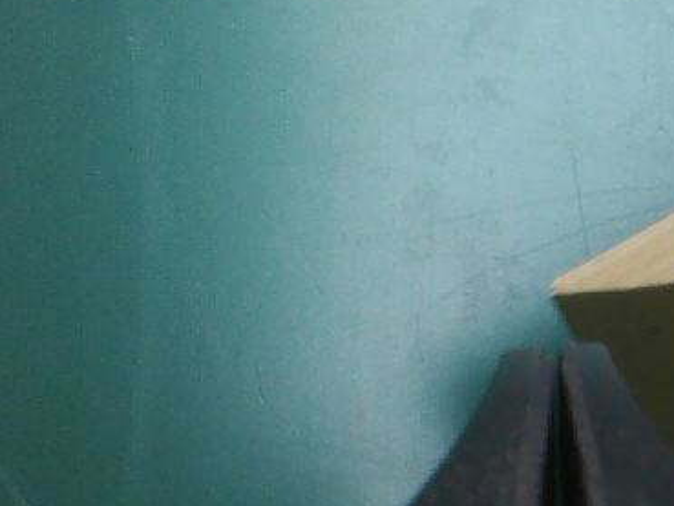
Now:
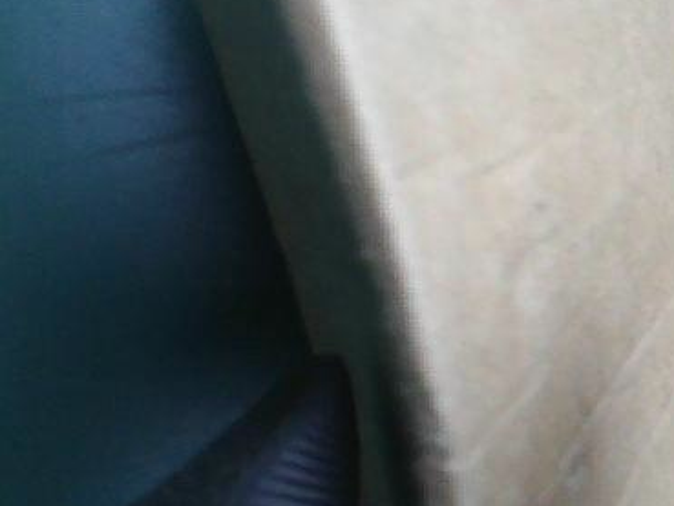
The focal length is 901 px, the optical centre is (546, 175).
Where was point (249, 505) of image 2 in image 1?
on the gripper
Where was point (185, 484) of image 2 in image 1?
on the gripper
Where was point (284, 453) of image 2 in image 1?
on the gripper
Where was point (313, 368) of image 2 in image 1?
on the gripper
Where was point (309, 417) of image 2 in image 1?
on the gripper
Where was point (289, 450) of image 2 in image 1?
on the gripper
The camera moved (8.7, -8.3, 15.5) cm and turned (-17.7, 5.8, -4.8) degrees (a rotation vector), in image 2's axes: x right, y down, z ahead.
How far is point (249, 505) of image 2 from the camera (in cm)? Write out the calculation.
Same point in image 1: it moves with the camera, so can't triangulate
Depth ≈ 8.3 cm
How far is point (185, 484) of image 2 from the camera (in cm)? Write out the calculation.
Same point in image 1: it moves with the camera, so can't triangulate
Depth ≈ 8.5 cm
